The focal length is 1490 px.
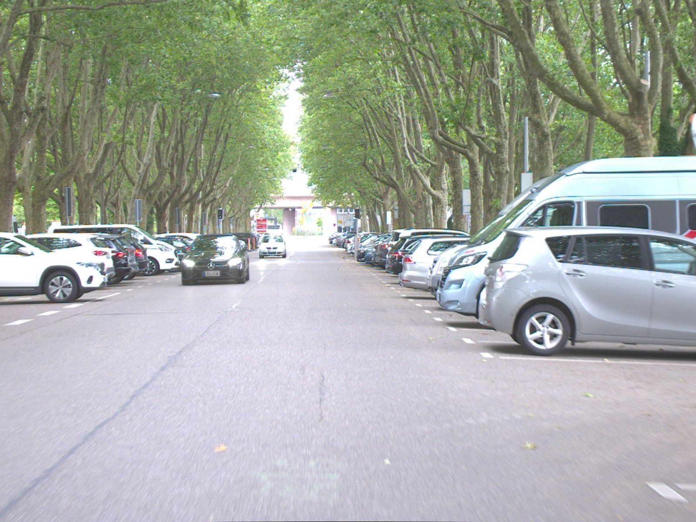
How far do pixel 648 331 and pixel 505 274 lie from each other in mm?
1874

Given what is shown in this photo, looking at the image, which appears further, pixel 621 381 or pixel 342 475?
pixel 621 381

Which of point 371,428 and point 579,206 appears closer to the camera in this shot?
point 371,428

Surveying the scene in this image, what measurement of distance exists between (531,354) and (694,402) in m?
4.66

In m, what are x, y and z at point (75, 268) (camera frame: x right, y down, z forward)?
(-6.02, 0.17, 32.81)

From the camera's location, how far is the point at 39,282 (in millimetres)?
32527

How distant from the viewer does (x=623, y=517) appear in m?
8.20

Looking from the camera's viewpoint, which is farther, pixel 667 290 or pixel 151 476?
pixel 667 290

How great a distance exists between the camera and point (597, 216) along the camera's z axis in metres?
22.9

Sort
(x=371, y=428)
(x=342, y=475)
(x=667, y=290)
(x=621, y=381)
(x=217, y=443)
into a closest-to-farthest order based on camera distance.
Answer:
(x=342, y=475) < (x=217, y=443) < (x=371, y=428) < (x=621, y=381) < (x=667, y=290)

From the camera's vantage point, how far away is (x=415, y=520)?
26.4 feet

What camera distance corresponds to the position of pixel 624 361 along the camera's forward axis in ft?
59.5

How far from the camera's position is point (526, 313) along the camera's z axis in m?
18.2

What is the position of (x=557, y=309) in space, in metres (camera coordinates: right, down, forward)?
(2.54, 0.58, 18.15)

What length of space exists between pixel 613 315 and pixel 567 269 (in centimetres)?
79

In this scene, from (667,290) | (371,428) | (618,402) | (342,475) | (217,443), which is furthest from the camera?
(667,290)

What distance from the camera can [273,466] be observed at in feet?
32.1

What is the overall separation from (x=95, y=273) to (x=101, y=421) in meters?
20.8

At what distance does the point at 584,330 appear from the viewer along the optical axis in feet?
60.1

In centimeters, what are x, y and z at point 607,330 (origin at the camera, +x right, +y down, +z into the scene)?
(315, 84, 1814)

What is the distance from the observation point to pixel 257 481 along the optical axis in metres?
9.15

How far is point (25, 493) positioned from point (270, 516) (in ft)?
5.31

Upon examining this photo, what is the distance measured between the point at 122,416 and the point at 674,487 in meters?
4.91
